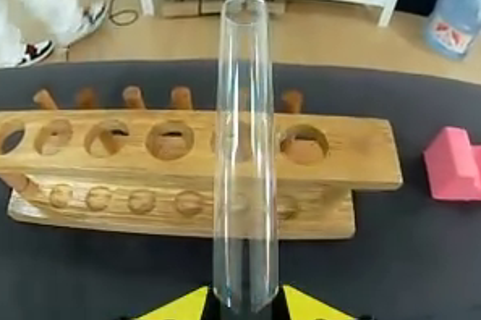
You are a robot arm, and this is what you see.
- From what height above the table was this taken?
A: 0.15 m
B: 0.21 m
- B
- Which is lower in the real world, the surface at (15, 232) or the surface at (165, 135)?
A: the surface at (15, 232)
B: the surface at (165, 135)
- A
